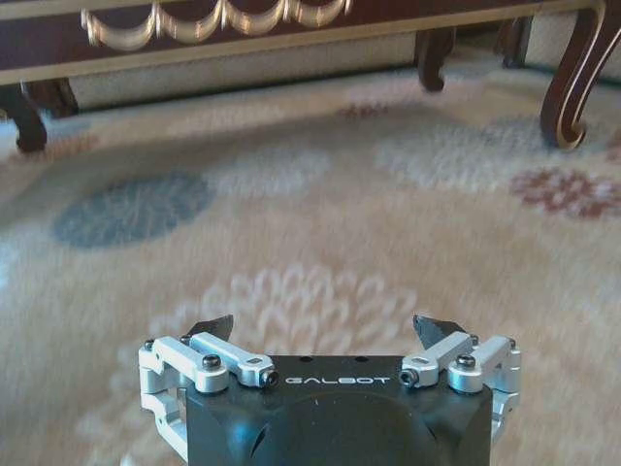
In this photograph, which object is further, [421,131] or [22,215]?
[421,131]

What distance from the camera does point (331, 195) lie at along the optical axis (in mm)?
843

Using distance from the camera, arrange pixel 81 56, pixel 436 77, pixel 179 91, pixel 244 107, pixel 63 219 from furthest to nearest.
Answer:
pixel 179 91, pixel 244 107, pixel 436 77, pixel 63 219, pixel 81 56

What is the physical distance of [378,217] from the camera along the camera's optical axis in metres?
0.741

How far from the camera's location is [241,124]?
1.404m

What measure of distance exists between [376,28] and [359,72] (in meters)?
1.299

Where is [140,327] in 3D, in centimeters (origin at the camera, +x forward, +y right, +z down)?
(55.2, -24.1, 13.4)

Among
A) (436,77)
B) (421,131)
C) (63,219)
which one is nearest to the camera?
(63,219)

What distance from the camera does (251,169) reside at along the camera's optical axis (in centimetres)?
101.9

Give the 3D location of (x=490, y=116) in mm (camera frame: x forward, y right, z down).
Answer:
(1199, 588, -382)

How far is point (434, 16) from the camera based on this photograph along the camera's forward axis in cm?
71.6

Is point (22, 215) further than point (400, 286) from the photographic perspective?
Yes

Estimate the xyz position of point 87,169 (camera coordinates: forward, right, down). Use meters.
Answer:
(1.159, -0.668, -0.205)

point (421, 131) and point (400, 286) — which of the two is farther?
point (421, 131)

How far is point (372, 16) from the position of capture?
0.696m

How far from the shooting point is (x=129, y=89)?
5.852 feet

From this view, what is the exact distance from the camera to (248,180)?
96.3 centimetres

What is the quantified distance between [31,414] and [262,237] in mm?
424

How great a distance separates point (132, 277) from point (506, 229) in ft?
2.166

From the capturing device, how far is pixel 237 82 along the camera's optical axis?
6.058 ft

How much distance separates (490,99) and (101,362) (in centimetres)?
143.1

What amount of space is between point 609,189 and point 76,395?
972 mm

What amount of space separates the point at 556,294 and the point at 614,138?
0.694 m
